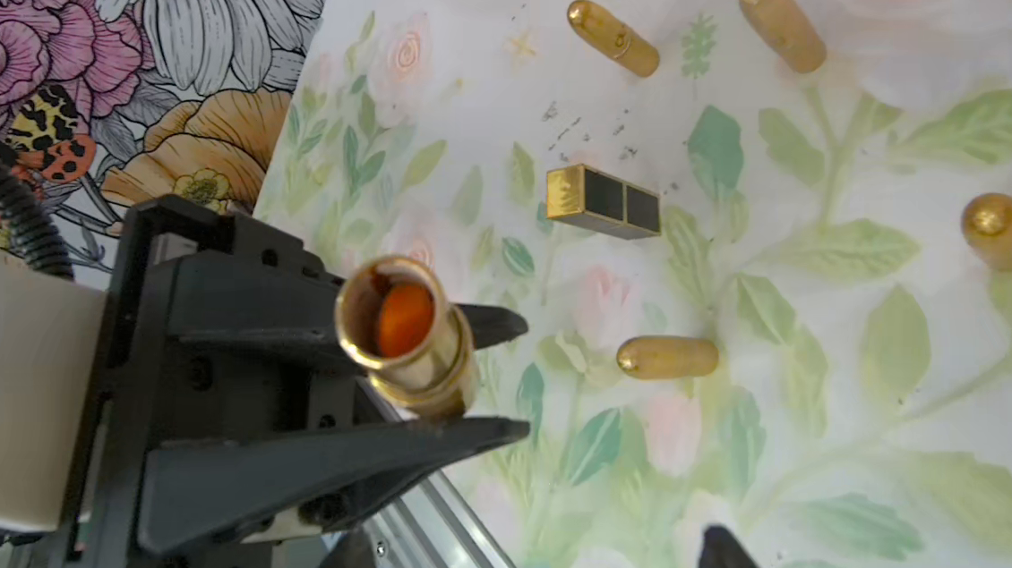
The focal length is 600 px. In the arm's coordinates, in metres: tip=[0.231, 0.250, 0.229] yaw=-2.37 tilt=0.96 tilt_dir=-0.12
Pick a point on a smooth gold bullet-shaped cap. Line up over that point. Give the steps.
Smooth gold bullet-shaped cap: pixel (593, 23)
Going straight down, the gripper lands at: (884, 434)
Error right in the image ≈ -0.101 m
Error up in the image ≈ 0.187 m
Image right, in the arm's axes = (cos(yaw), sin(yaw)) = (cos(-2.37), sin(-2.37)) = (-0.717, -0.697)
Image up, in the arm's axes = (-sin(yaw), cos(yaw)) = (0.697, -0.717)
Move = error right × image right + error up × image up = -0.101 × (-0.717, -0.697) + 0.187 × (0.697, -0.717) = (0.203, -0.064) m
Target = tip + move = (0.231, 0.250) + (0.203, -0.064) = (0.434, 0.186) m
Distance to move = √(0.203² + (-0.064)²) = 0.213 m
Lined up before moving (within 0.02 m)? 0.213 ≥ 0.02, so no
